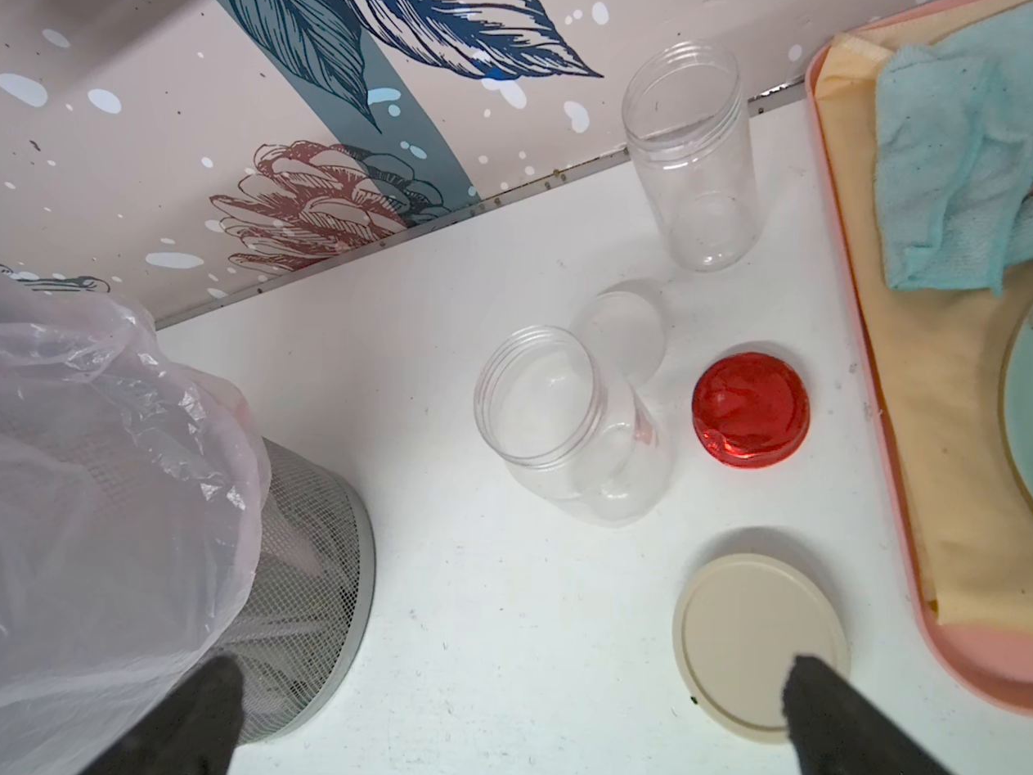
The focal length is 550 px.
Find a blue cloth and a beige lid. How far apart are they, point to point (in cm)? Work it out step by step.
Blue cloth: at (988, 101), depth ~ 30.5 cm
Beige lid: at (753, 616), depth ~ 27.9 cm
Offset in the image plane ~ 29.2 cm
Depth offset = 30.5 - 27.9 = 2.6 cm
Total distance = sqrt(offset in the image plane**2 + depth offset**2) = sqrt(29.2**2 + 2.6**2) = 29.3 cm
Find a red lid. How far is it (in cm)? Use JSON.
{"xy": [747, 402], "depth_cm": 31.9}
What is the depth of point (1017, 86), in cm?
30.5
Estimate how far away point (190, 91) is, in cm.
45.2
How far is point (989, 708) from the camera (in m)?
0.238
